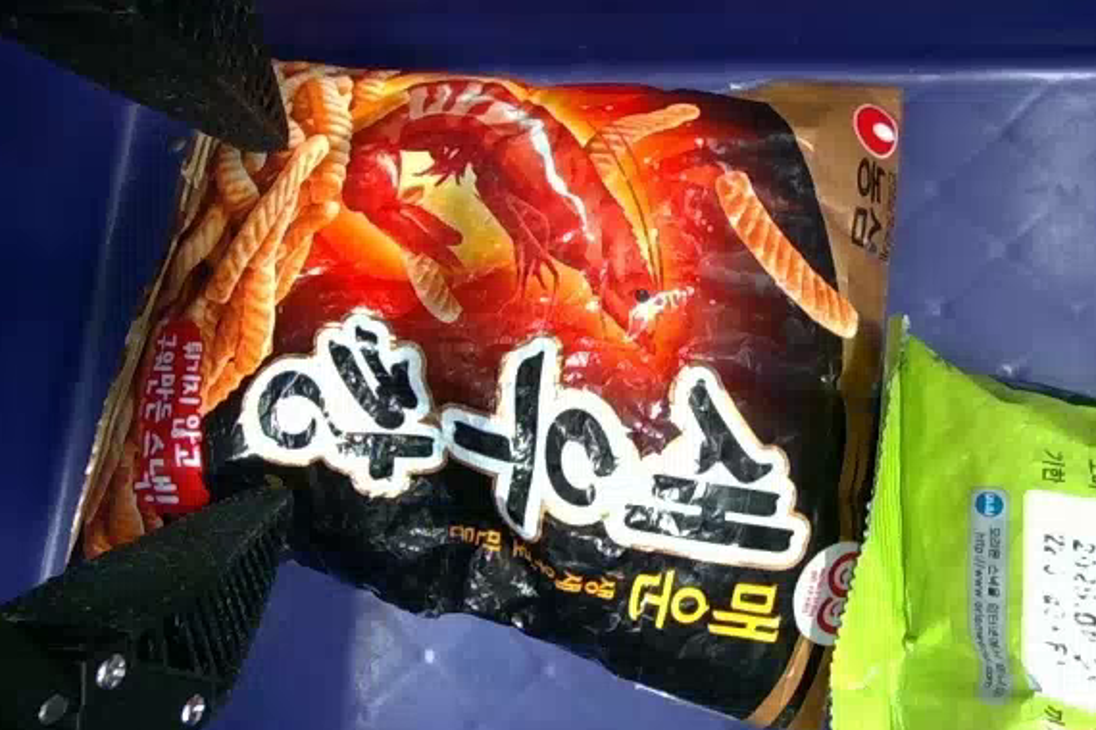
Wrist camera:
If the green packet seen at [1014, 629] were slid straight up to the top edge of the photo, would it still be in the left half?
no

In a 1x2 grid whose cells are indexed by decreasing x, which cell contains the green packet seen at [1014, 629], column 1 or column 0?
column 0

